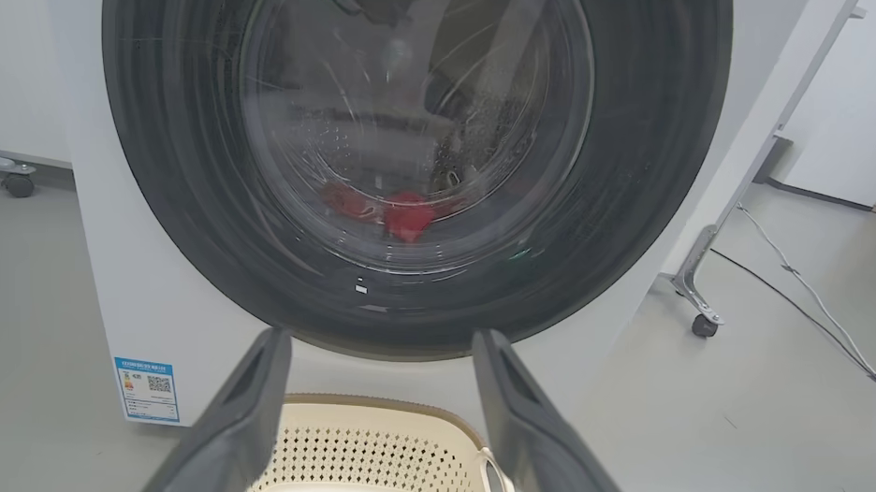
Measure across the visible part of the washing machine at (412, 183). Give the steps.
True size ≈ 53.0 cm
Opposite edges: (77, 183), (693, 183)
Size in the image = 693 - 77 = 616 px
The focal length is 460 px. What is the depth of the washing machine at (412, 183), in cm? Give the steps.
Distance = focal length * true size / size in the image = 460 * 53.0 / 616 = 39.6 cm
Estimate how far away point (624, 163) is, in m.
0.377
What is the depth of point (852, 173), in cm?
258.5
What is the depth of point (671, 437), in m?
0.802
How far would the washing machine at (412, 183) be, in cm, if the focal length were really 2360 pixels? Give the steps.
Distance = focal length * true size / size in the image = 2360 * 53.0 / 616 = 203.1 cm
